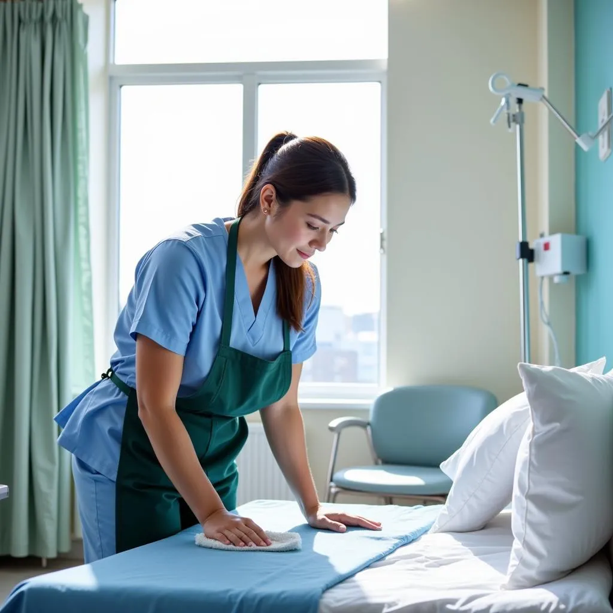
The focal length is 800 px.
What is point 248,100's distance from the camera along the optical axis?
402 cm

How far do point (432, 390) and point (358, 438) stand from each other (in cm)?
46

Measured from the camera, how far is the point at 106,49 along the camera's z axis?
409 centimetres

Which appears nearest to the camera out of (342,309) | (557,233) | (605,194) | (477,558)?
(477,558)

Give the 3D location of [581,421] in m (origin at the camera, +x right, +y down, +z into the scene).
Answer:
(0.47, 0.20, 1.37)

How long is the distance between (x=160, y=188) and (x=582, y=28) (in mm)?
2128

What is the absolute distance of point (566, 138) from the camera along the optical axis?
135 inches

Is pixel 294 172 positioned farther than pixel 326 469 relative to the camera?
No

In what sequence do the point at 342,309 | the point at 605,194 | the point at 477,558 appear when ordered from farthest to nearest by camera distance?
1. the point at 342,309
2. the point at 605,194
3. the point at 477,558

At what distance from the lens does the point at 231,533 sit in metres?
1.47

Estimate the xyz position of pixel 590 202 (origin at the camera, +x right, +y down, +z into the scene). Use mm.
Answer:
(1097, -403, 3094)

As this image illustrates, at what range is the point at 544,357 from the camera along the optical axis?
3.50 metres

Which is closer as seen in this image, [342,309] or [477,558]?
[477,558]

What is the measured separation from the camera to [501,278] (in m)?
3.70

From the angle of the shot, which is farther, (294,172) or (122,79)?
(122,79)

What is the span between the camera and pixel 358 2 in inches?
157

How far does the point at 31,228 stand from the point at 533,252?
218 centimetres

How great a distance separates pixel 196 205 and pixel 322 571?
3.00 meters

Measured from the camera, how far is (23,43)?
12.0 ft

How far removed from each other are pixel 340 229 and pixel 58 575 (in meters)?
2.89

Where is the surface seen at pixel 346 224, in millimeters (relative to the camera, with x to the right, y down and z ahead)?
(202, -412, 4012)

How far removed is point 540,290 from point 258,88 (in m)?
1.74

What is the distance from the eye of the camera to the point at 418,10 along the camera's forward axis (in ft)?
12.3
